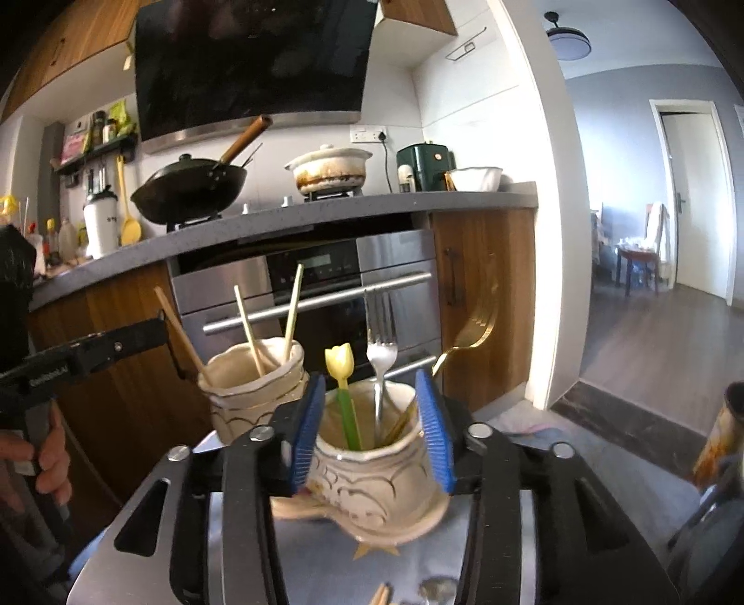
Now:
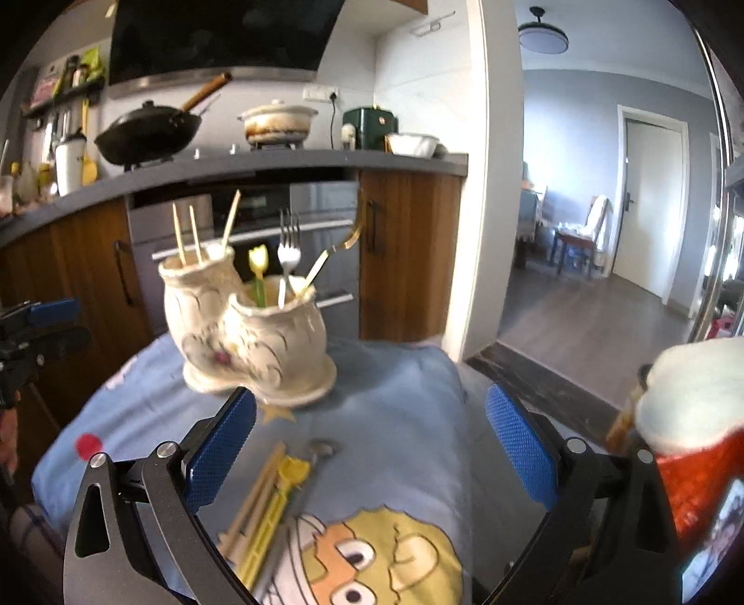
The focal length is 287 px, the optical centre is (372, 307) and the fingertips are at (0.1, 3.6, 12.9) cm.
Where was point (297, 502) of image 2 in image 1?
out of view
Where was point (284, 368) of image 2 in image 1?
[390, 513]
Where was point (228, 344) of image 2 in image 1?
[309, 482]
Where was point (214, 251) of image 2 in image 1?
[276, 346]
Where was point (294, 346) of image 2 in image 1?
[404, 487]
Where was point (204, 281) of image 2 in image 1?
[263, 398]
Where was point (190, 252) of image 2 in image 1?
[245, 351]
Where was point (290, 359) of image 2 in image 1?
[398, 503]
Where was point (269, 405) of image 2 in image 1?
[366, 542]
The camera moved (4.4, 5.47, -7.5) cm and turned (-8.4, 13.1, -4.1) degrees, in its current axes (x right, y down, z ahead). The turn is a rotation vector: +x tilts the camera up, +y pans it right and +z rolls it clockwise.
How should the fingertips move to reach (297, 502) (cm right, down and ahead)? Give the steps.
Match in image 1: out of view, so can't triangulate
Depth by eye ≈ 18.2 cm
Right of the camera ≈ -5.9 cm
Down from the camera ≈ 15.3 cm
From the fingertips = (right, down, depth) − fingertips = (-5.9, 15.3, 18.2) − (0.1, 3.6, 12.9) = (-6.0, 11.7, 5.3) cm
Between the fingers? no
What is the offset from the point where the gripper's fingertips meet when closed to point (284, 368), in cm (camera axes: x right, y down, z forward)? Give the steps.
Match in image 1: (390, 513)
Lens distortion: too large to triangulate
Depth by eye ≈ 24.1 cm
Right of the camera ≈ -7.7 cm
Down from the camera ≈ 5.4 cm
From the fingertips = (right, down, depth) − fingertips = (-7.7, 5.4, 24.1) − (0.1, 3.6, 12.9) = (-7.8, 1.8, 11.2) cm
Between the fingers? no
